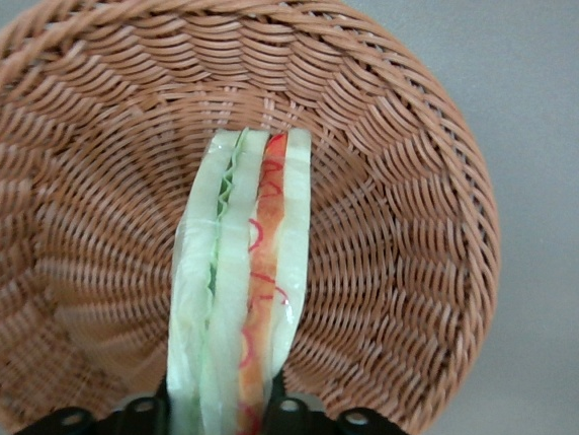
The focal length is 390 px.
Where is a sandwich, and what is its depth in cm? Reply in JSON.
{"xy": [235, 304], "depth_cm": 13.1}
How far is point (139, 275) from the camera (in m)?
0.242
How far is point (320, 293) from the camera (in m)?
0.241
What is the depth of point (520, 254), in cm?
24.3
